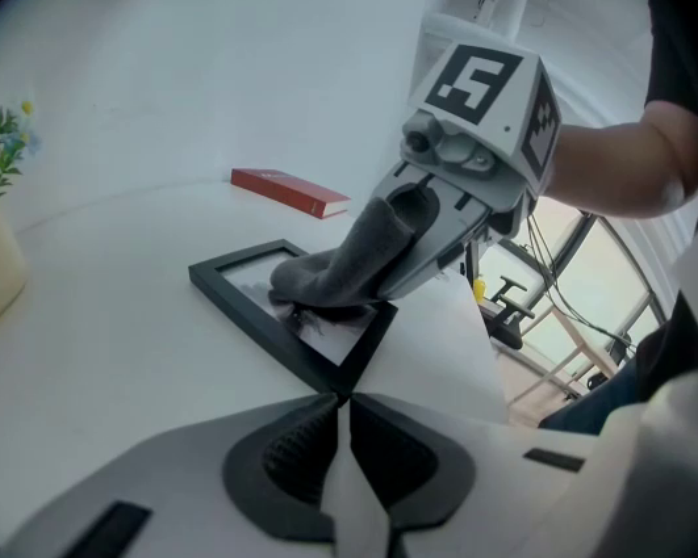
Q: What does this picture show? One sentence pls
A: A gripper holding a grey cloth against a black picture frame on a white table, seen from another gripper's camera.
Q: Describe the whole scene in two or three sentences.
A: A gripper with black-and-white markers presses a grey cloth onto a black picture frame lying on a white table. A red book lies behind the frame, and some flowers in a pale pot or vase are at the left edge. A person's arm is visible on the right, with a chair and large windows in the background.
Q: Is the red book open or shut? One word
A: Shut
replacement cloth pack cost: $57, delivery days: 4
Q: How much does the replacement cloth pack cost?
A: The replacement cloth pack costs $57.
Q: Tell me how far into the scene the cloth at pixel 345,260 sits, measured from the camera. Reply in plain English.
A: It's roughly 12.1 cm from the lens.
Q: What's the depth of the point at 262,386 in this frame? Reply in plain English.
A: Roughly 9.5 cm from the viewpoint.
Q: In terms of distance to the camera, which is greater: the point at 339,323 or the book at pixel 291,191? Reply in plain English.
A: The book at pixel 291,191, by depth.
